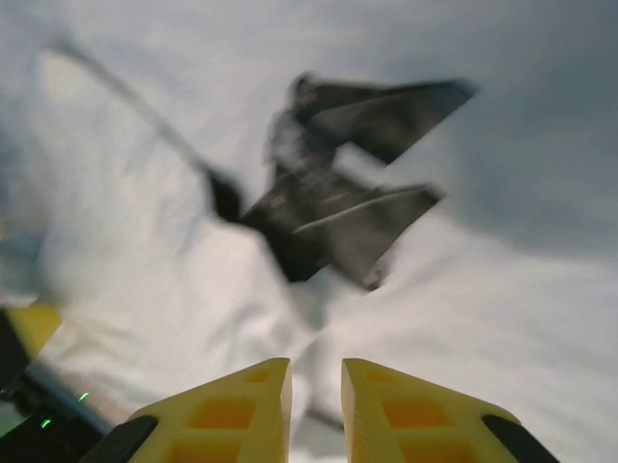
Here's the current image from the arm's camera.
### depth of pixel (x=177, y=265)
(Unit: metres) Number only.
0.194

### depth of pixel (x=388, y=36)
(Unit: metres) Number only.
0.107

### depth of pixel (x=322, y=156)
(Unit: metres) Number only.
0.131

